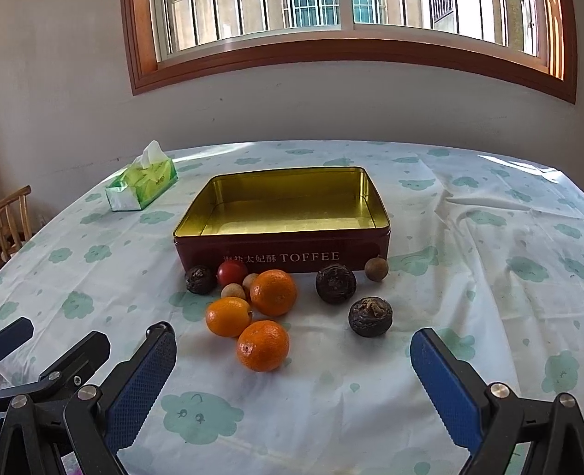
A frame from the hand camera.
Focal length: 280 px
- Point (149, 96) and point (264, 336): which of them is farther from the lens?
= point (149, 96)
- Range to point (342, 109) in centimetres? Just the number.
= 74.9
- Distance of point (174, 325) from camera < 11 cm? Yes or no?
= no
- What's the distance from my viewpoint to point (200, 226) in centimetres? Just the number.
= 37.6
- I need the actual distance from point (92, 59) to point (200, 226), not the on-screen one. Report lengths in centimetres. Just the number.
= 107.6
